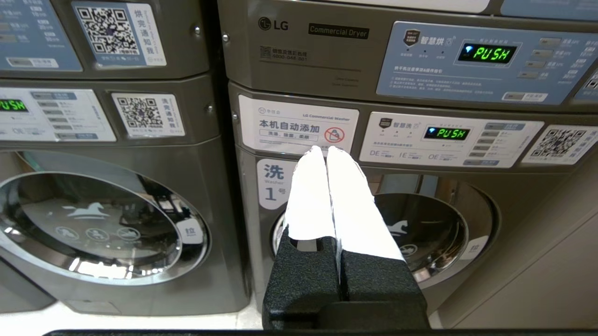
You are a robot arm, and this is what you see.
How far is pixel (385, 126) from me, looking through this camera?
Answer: 48 centimeters.
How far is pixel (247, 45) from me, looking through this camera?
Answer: 41 centimeters.
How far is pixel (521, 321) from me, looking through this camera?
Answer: 105 centimeters.
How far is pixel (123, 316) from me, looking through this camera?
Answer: 111 centimeters.
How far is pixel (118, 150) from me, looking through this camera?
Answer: 55 centimeters.
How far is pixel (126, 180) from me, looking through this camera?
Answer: 62 centimeters.
